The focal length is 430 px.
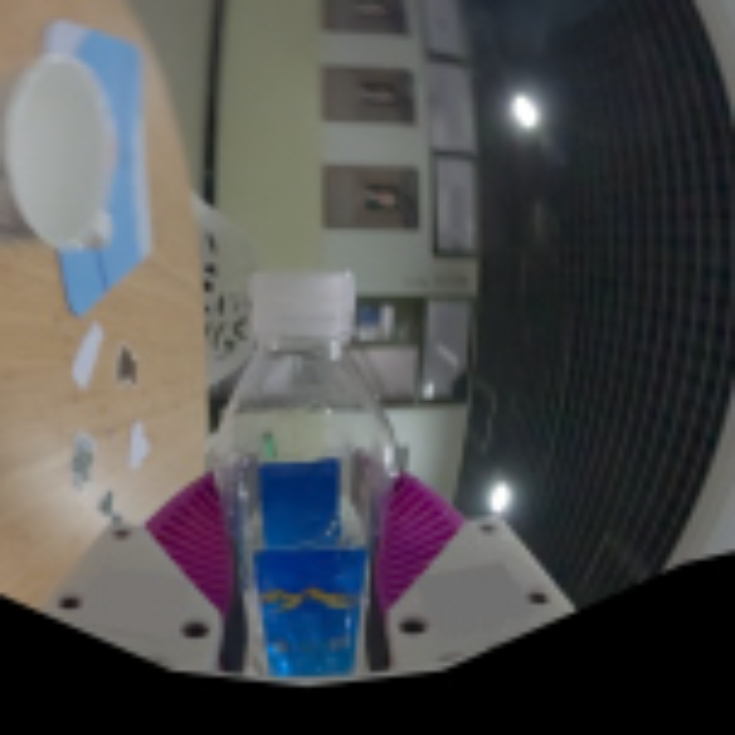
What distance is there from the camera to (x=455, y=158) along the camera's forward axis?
378.2 centimetres

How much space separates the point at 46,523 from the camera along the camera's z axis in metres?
0.264

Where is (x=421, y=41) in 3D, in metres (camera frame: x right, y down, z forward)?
(0.687, -3.274, 3.413)

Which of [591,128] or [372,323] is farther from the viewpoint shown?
[372,323]

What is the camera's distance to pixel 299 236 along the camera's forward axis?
150.80 inches

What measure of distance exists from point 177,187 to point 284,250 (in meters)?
3.380

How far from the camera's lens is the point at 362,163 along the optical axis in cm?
370.6

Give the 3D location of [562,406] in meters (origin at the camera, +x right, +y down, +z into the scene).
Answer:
(1.274, 0.291, 2.571)

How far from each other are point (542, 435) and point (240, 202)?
3302mm

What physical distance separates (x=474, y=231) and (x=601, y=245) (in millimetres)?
2133

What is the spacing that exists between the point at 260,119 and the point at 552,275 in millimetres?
2993

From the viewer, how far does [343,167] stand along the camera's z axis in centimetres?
370.0

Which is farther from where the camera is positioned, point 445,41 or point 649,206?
point 445,41

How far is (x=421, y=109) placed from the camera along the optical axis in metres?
3.619

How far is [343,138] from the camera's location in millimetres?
3625

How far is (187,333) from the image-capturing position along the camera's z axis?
2.375ft

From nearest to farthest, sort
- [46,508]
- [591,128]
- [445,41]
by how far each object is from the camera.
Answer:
[46,508] < [591,128] < [445,41]

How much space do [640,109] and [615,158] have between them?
0.328m

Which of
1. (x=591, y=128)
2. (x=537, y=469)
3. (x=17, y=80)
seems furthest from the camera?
(x=537, y=469)

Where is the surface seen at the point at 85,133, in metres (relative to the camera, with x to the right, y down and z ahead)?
(-0.135, -0.109, 0.149)

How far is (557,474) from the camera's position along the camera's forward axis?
2595 mm

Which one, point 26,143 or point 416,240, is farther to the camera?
point 416,240

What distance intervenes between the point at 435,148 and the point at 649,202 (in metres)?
2.692
